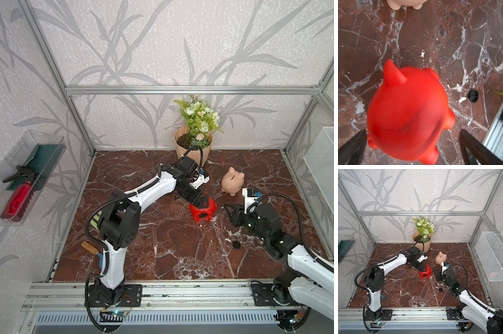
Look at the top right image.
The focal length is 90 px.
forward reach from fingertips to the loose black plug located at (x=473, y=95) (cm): 15
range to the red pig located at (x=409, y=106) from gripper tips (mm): 27
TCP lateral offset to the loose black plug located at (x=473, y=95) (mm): right 172
